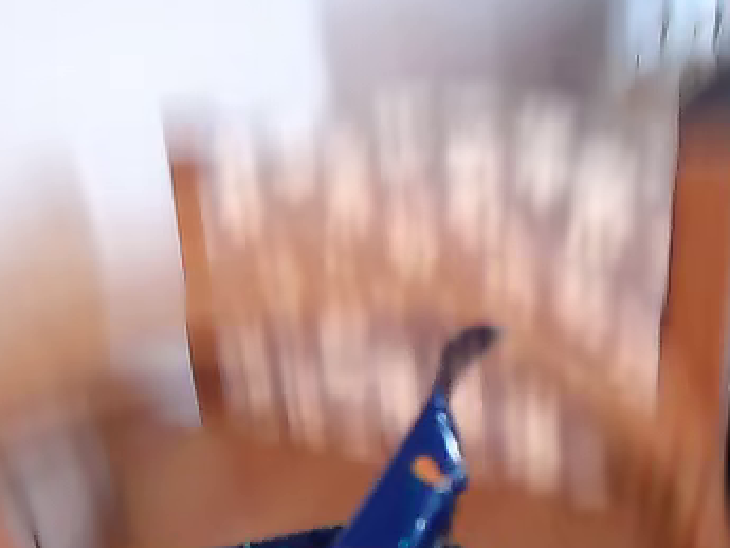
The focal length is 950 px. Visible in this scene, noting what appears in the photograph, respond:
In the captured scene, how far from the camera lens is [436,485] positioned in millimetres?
118

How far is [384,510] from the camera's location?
115 millimetres

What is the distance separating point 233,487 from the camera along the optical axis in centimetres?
37.8

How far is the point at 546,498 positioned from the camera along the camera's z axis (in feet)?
1.151
